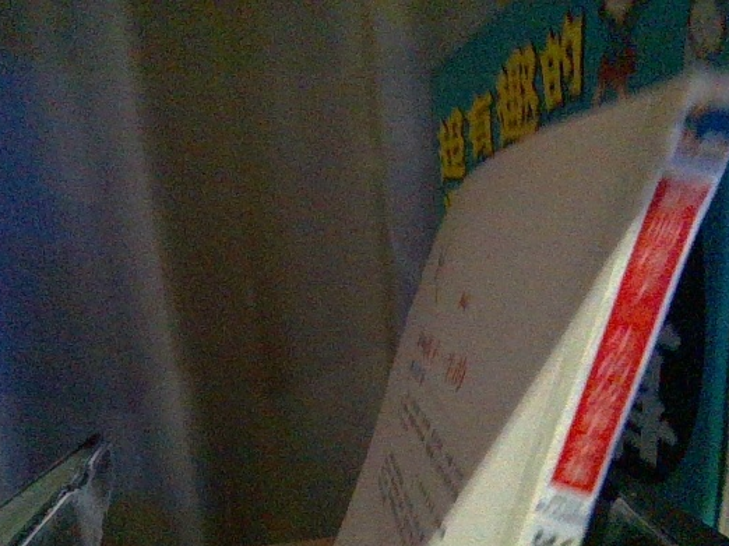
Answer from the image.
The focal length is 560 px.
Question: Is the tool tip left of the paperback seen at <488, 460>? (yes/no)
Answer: Yes

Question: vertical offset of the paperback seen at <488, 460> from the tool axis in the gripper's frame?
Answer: Down by 0.3 centimeters

